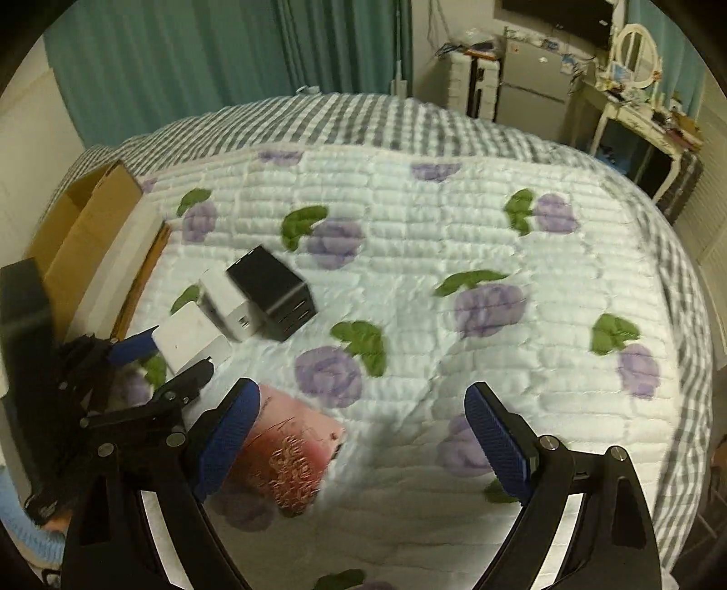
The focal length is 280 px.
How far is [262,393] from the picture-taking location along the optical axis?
0.173 metres

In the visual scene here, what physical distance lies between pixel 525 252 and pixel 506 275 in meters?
0.037

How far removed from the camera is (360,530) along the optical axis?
116 mm

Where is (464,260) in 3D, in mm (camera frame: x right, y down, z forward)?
(78, -35, 206)

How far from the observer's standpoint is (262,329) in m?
0.206

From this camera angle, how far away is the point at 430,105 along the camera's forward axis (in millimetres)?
302

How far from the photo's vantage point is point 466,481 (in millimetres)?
105

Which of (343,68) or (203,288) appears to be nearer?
(203,288)

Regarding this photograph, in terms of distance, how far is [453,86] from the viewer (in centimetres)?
109.3

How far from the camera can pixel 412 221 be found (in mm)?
219

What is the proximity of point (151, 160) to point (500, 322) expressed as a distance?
20.96 inches

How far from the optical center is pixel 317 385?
0.584 ft

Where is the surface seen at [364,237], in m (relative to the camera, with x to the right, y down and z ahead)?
(0.001, -0.055, 0.225)

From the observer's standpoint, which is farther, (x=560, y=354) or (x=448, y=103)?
(x=448, y=103)

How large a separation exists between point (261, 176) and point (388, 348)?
0.621ft

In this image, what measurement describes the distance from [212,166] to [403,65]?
1.904 meters

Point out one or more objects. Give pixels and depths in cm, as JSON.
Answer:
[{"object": "floral quilt", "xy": [455, 254], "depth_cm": 20.9}]
